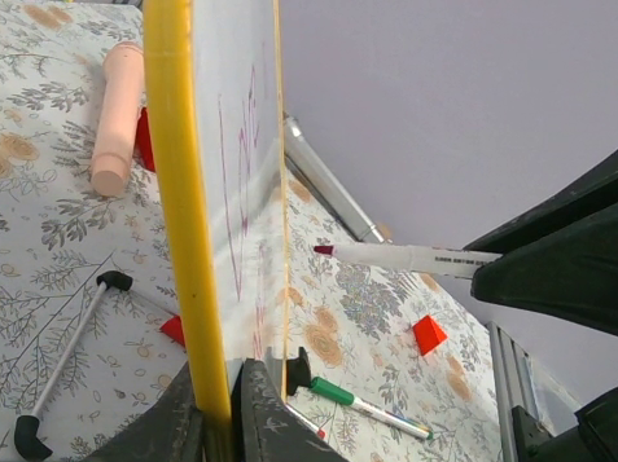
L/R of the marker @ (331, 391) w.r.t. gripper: right
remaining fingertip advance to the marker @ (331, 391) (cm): 15
